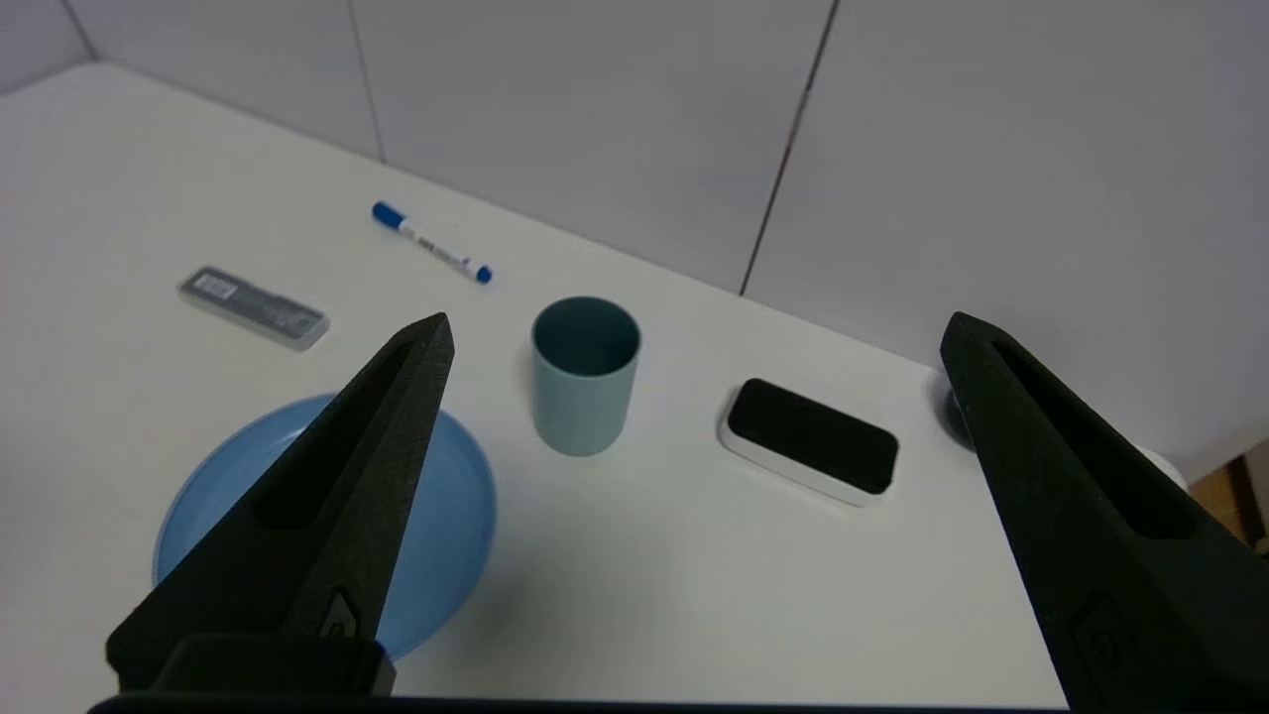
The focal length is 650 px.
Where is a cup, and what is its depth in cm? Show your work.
Location: (583, 335)
Endpoints: (585, 297), (585, 455)
Size in pixels = 455 − 297 = 158 px
Physical size ≈ 11.5 cm
Depth = focal length × physical size / size in pixels = 650 × 11.5 / 158 = 47.3 cm
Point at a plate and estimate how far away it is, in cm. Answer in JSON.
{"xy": [447, 538], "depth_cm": 41.7}
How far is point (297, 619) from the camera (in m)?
0.06
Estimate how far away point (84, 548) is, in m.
0.39
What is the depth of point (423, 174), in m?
0.67
